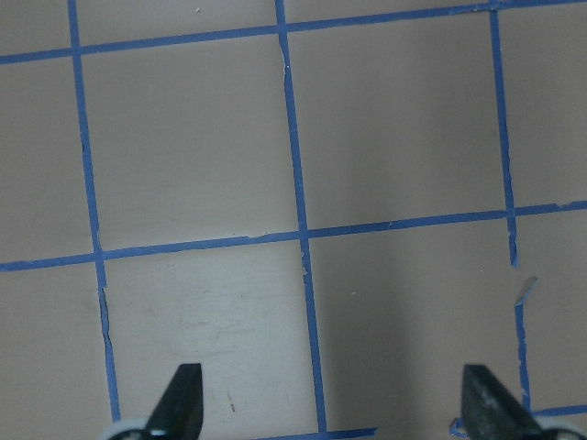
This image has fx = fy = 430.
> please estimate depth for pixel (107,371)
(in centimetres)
50.1
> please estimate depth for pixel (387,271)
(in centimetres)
49.7
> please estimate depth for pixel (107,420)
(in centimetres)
50.2
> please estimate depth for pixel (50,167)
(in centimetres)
49.4
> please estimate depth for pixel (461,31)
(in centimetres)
48.9
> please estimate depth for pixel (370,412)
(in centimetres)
50.1
